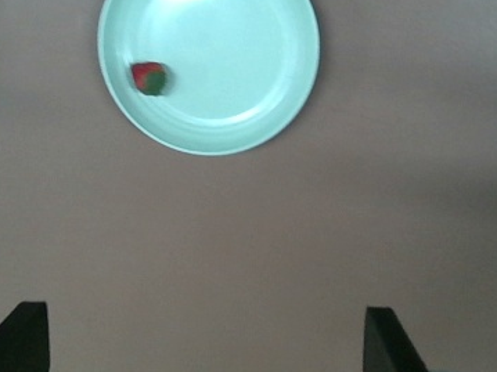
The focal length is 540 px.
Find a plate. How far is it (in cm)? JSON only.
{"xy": [206, 4], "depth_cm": 49.2}
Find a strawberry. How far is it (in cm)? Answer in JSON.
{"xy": [148, 73], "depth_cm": 48.8}
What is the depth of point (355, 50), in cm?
49.8
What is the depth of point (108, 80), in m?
0.494
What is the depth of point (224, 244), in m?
0.557
